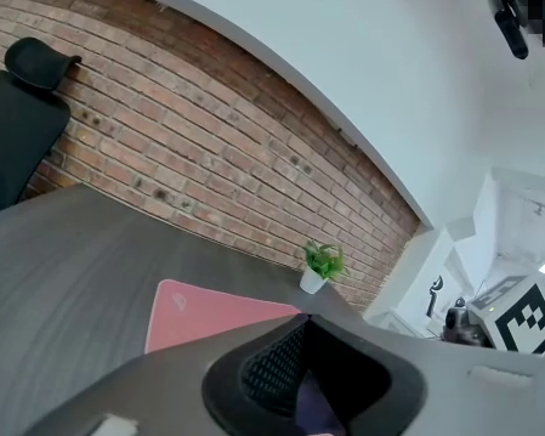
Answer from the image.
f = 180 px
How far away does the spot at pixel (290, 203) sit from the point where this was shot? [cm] 78.9 cm
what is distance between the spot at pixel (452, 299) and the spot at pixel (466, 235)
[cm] 248.4 cm
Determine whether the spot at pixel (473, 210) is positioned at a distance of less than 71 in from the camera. yes
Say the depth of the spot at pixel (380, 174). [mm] 896 mm
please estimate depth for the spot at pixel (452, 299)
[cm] 219.1 cm
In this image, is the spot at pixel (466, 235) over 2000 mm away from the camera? no
